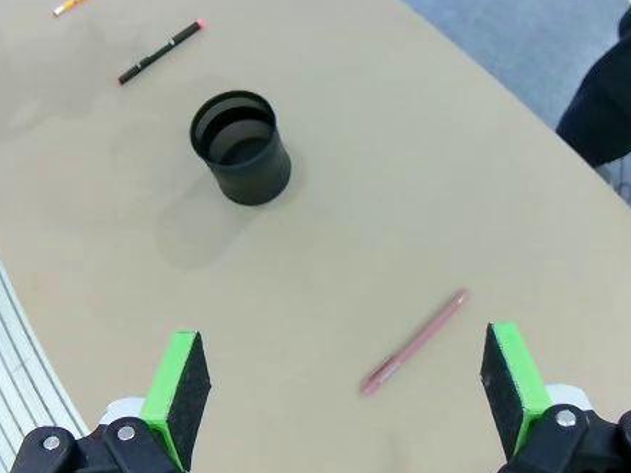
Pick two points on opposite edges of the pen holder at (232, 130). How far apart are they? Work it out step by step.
Actual size ≈ 12.0 cm
Edges: (212, 98), (277, 195)
Apparent size = √((277 − 212)² + (195 − 98)²) = 117 px
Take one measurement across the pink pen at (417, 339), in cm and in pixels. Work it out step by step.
Actual size ≈ 14.0 cm
Edges: (362, 392), (468, 292)
Apparent size = √((468 − 362)² + (392 − 292)²) = 146 px
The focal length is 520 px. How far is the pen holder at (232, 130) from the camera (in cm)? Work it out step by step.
Depth = focal length × actual size ÷ apparent size = 520 × 12.0 ÷ 117 = 53.3 cm
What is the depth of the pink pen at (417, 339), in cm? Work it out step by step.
Depth = focal length × actual size ÷ apparent size = 520 × 14.0 ÷ 146 = 49.9 cm
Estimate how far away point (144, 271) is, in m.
0.529
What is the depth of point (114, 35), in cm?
65.7
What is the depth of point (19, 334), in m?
0.640
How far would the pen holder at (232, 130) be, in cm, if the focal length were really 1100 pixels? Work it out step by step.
Depth = focal length × actual size ÷ apparent size = 1100 × 12.0 ÷ 117 = 112.8 cm
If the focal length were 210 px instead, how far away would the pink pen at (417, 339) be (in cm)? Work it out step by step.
Depth = focal length × actual size ÷ apparent size = 210 × 14.0 ÷ 146 = 20.1 cm
